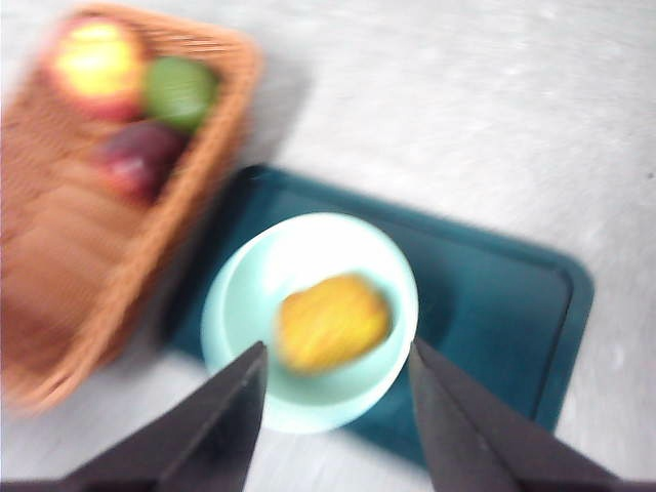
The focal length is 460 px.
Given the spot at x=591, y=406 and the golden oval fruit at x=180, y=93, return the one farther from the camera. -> golden oval fruit at x=180, y=93
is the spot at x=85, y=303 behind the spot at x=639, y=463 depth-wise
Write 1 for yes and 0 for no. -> 1
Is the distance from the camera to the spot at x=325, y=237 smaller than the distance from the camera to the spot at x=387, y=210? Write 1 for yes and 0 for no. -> 1
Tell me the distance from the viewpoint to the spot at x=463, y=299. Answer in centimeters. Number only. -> 30.5
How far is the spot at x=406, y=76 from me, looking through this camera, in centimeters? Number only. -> 37.5
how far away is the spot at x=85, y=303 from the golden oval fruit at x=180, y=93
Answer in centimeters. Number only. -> 17.5
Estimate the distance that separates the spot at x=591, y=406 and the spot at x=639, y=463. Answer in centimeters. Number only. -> 3.7
